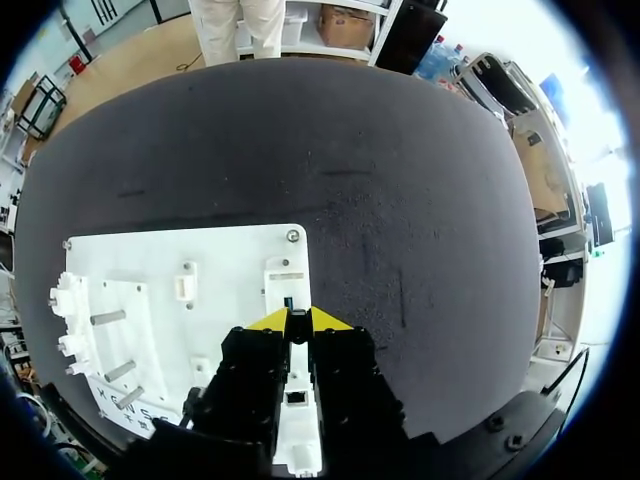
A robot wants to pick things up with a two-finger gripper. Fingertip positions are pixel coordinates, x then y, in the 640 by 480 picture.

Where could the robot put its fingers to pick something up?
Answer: [[169, 285], [206, 288]]

